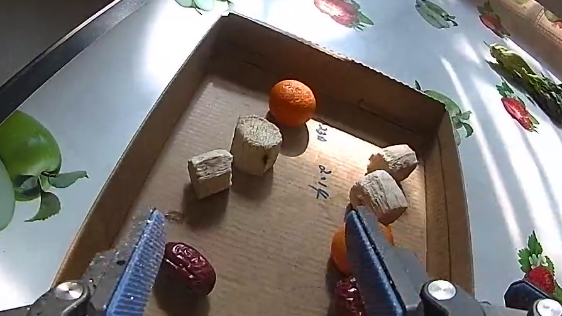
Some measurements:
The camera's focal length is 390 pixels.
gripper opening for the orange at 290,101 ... 3.3 cm
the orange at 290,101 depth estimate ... 26.6 cm
